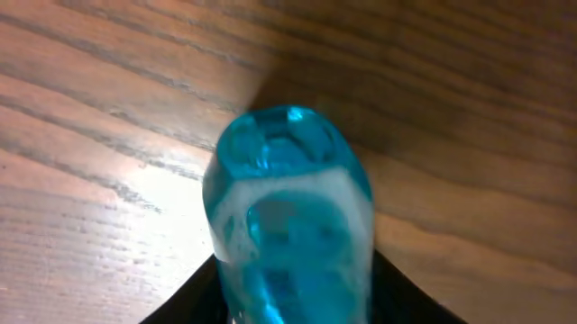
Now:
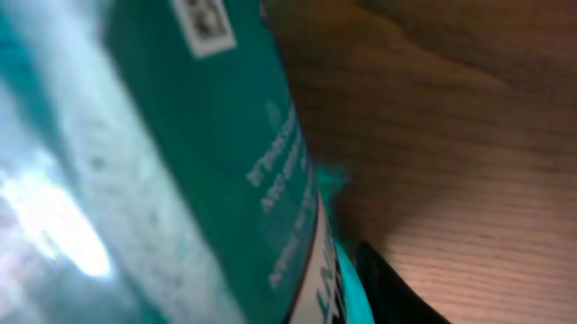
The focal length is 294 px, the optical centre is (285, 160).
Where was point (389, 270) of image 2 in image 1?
on the gripper
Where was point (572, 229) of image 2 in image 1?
out of view
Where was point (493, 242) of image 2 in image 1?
out of view
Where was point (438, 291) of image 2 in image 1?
out of view
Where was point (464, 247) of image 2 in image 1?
out of view
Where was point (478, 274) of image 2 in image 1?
out of view
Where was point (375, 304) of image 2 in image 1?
on the gripper
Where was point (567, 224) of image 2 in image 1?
out of view
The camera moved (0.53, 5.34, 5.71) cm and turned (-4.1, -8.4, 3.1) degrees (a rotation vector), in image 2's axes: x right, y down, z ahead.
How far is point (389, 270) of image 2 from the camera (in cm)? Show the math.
Same point in image 1: it moves with the camera, so can't triangulate
Estimated depth ≈ 7.1 cm
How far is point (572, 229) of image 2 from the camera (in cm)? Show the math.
Same point in image 1: out of view, so can't triangulate
Estimated depth ≈ 9.4 cm
